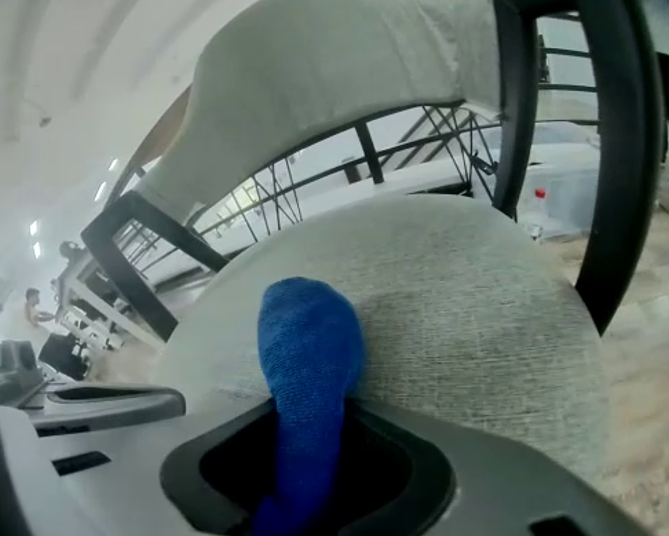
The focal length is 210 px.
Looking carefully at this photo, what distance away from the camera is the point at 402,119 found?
2000mm

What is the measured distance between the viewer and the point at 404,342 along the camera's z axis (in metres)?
0.12

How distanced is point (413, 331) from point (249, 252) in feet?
0.91

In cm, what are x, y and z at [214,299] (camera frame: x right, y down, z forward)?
(-15.8, 3.9, 24.5)

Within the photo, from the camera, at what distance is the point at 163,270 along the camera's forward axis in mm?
1853

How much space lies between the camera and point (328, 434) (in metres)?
0.07

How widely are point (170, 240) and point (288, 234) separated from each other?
0.20 meters

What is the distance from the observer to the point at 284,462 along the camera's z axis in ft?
0.21

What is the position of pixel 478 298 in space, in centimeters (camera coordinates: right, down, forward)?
(8.9, 1.6, 11.7)

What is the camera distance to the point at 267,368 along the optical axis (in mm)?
89

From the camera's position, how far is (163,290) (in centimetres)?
179.3

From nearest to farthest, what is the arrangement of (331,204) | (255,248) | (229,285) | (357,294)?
(357,294) → (229,285) → (255,248) → (331,204)

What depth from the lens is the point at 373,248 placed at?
19.3 centimetres

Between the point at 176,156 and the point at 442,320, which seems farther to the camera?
the point at 176,156

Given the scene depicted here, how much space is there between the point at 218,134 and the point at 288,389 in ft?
1.30

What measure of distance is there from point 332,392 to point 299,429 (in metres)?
0.02

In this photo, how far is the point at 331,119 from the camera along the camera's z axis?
300 millimetres

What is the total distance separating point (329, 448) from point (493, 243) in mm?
176

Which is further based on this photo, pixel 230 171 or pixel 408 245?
pixel 230 171

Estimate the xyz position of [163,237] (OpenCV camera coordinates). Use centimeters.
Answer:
(-27.1, -5.7, 27.1)

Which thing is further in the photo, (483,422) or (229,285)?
(229,285)

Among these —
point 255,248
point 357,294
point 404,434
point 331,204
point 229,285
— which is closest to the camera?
point 404,434

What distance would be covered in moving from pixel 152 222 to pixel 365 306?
33.7 centimetres
